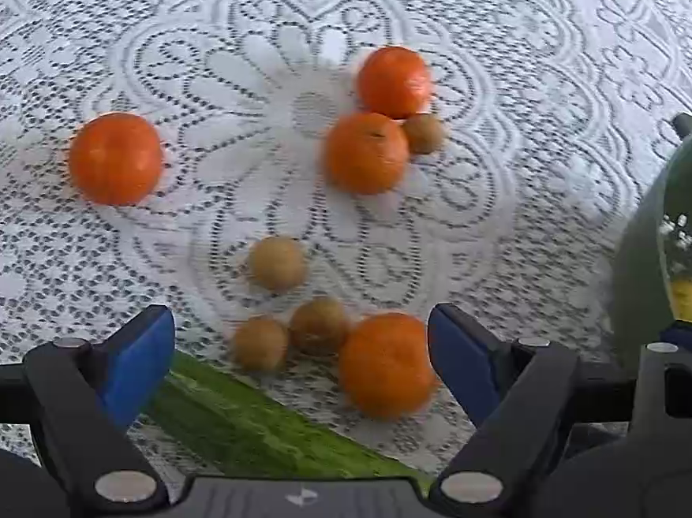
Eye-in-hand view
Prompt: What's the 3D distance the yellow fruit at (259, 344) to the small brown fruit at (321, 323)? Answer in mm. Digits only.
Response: 30

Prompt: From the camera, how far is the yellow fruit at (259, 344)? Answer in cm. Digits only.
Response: 24.8

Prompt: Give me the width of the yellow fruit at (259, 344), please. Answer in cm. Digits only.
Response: 2.4

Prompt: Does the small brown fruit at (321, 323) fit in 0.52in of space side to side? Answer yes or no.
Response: no

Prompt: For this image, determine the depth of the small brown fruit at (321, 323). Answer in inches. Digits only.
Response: 10.2

